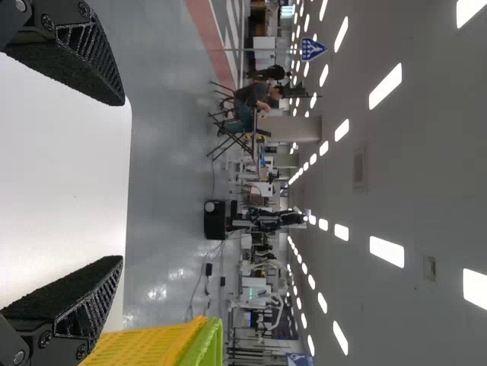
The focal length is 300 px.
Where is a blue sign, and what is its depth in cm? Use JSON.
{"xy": [312, 49], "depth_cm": 555.5}
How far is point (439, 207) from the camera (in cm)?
304.1
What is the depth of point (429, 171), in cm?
324.6
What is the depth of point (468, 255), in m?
2.590
